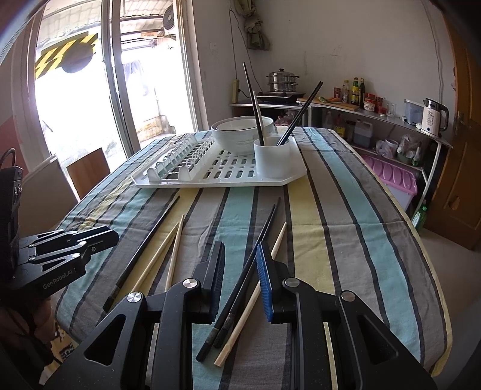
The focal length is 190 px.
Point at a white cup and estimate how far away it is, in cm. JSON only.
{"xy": [273, 163], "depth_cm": 31.7}
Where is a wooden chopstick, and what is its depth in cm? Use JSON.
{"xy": [228, 347], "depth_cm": 12.6}
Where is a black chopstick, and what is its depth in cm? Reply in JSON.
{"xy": [111, 299], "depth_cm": 16.2}
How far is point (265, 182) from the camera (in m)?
0.309
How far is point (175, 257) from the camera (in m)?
0.219
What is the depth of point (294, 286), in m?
0.075
